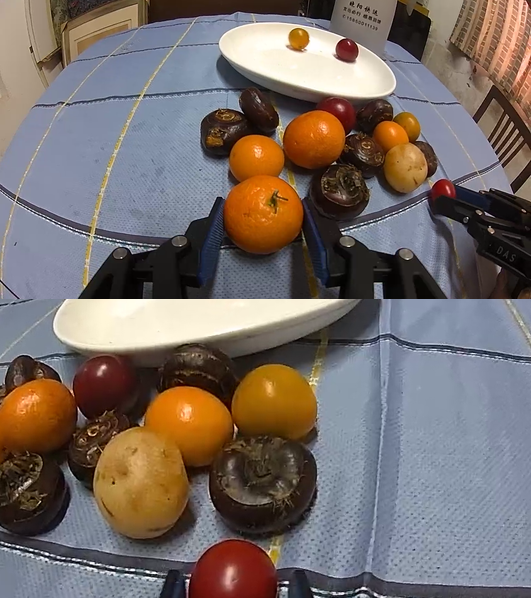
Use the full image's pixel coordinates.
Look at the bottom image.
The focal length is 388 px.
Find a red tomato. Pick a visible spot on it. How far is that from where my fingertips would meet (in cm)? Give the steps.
Where the fingertips would meet: at (241, 591), depth ≈ 12.9 cm
Red tomato: at (233, 588), depth ≈ 11.3 cm
Forward = object depth − fingertip depth = 11.3 − 12.9 = -1.6 cm
Right of the fingertips ≈ -0.2 cm
Down from the fingertips ≈ -0.5 cm
Total distance = √(forward² + right² + down²) = √((-1.6)² + (-0.2)² + (-0.5)²) = 1.7 cm
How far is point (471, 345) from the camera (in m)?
0.210
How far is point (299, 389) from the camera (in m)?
0.160
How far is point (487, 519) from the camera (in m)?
0.134
